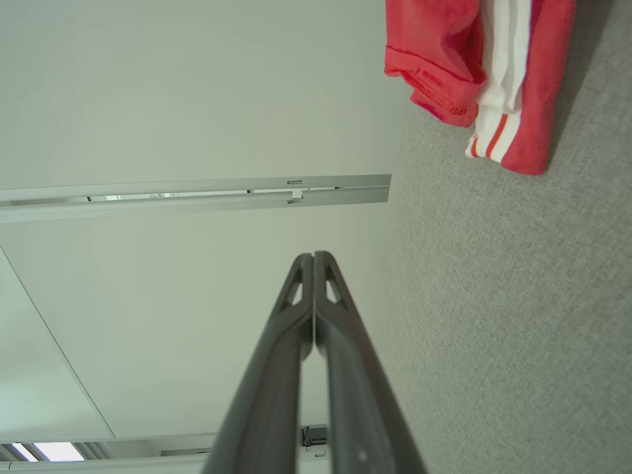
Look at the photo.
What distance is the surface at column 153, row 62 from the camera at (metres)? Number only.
0.624
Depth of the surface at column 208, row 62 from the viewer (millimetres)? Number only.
632
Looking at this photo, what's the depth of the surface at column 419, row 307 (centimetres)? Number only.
32.4
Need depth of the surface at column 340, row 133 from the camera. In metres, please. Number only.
0.725
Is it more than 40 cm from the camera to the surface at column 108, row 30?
yes
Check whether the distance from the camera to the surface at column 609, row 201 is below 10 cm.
no
